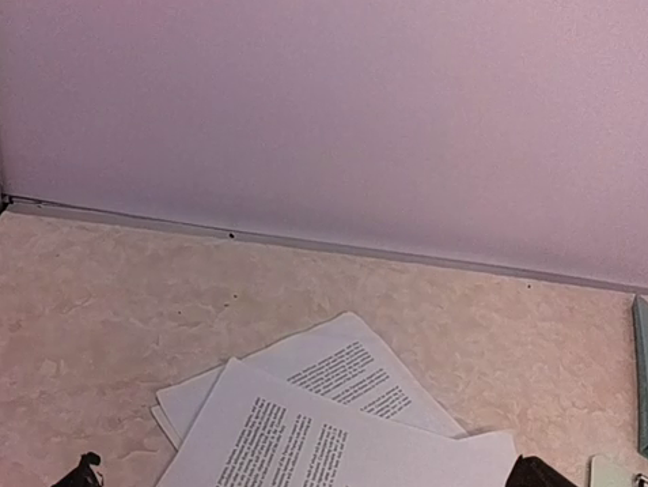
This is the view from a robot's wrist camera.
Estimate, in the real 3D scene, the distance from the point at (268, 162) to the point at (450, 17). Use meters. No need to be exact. 0.24
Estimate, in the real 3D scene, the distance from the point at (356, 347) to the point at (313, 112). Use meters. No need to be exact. 0.24
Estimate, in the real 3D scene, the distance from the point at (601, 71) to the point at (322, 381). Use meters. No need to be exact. 0.46
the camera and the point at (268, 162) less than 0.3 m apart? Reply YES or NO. NO
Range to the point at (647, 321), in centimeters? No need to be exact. 58
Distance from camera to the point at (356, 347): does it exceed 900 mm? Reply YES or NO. NO
